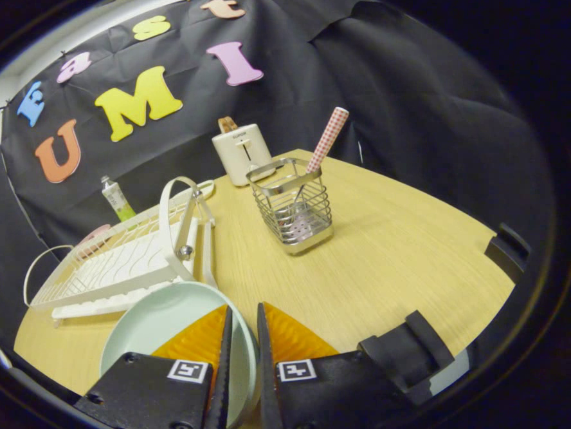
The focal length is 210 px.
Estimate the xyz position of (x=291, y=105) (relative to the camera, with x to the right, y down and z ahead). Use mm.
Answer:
(51, -554, 801)

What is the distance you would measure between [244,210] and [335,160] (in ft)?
1.039

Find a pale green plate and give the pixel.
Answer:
(164, 329)

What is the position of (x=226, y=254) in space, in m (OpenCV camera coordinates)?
(-0.092, 0.071, 0.310)

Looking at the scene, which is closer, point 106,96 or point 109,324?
point 109,324

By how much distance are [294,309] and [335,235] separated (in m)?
0.130

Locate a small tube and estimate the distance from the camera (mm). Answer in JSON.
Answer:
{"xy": [116, 200], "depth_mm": 484}

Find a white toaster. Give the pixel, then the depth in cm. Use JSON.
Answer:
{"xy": [242, 152], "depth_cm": 49.5}

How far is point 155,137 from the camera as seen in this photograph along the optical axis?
663 millimetres

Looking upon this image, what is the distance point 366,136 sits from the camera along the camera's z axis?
851 mm

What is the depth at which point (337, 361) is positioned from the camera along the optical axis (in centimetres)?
6.4

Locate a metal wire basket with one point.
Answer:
(294,210)

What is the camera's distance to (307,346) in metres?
0.085

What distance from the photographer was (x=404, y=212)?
28.3cm

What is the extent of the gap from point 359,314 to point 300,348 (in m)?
0.111

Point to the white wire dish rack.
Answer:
(119, 261)

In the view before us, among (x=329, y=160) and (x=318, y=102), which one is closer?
(x=329, y=160)

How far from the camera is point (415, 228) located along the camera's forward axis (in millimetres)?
248

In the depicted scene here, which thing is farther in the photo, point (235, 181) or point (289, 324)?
point (235, 181)

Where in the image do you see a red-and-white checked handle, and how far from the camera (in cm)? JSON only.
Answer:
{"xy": [326, 139], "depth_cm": 19.5}

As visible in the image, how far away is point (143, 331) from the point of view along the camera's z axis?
0.155 metres

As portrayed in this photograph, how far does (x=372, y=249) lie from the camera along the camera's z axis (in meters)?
0.239

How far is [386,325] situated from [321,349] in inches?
4.18
